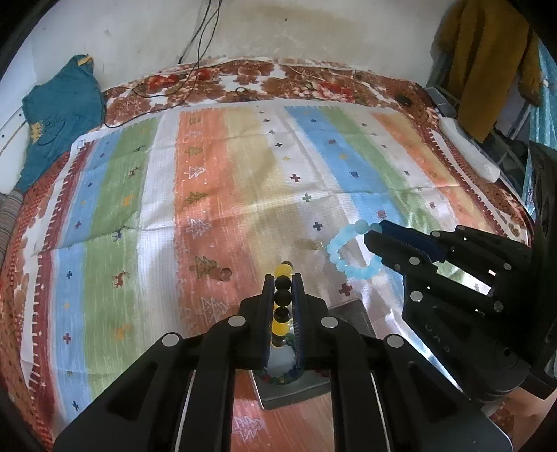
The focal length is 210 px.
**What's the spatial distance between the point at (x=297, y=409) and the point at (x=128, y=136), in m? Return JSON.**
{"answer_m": 0.699}

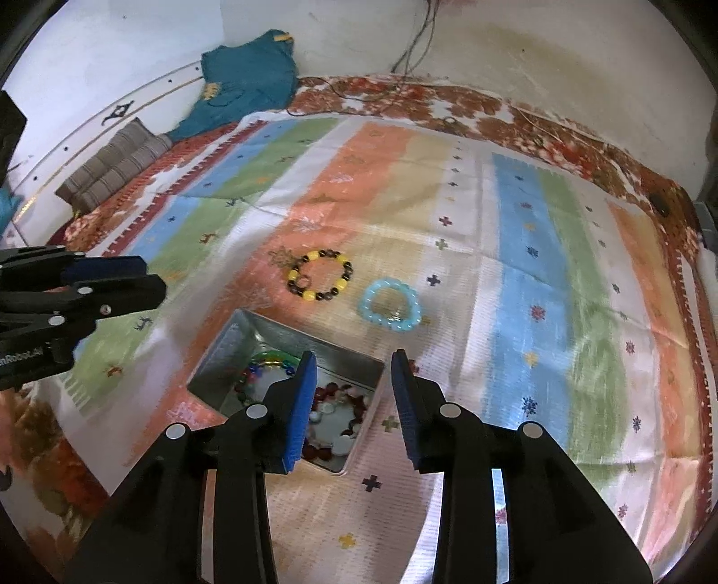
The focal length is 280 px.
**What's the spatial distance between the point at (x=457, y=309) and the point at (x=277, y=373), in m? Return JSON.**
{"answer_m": 0.205}

